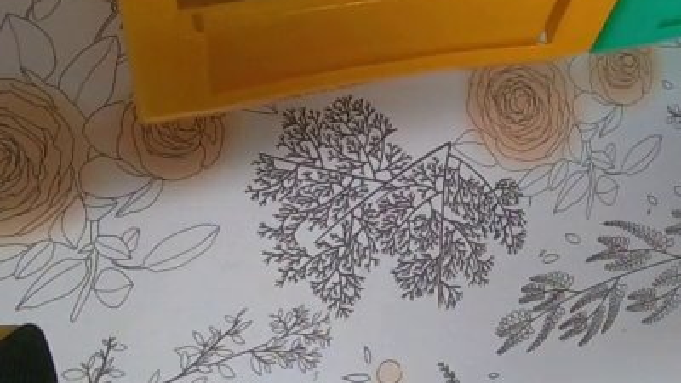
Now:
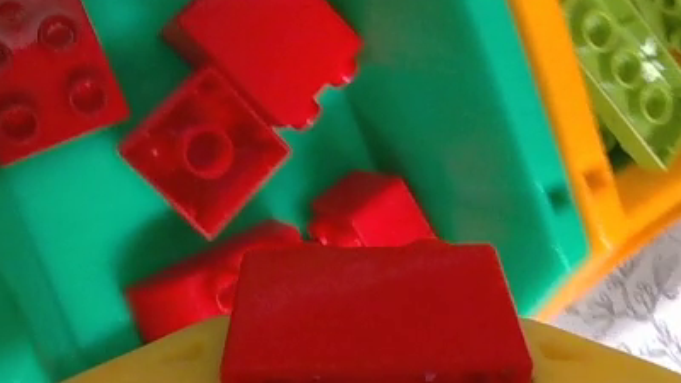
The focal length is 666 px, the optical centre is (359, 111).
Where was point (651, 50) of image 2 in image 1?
out of view
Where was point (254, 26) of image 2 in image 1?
out of view
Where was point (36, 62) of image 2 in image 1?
out of view
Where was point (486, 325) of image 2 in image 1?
on the gripper
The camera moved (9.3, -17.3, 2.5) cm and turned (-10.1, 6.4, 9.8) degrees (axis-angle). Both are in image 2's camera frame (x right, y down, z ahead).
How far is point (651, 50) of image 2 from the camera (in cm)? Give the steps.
Match in image 1: out of view, so can't triangulate
Estimated depth ≈ 21.7 cm
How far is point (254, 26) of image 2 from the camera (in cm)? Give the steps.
Match in image 1: out of view, so can't triangulate
Estimated depth ≈ 16.5 cm
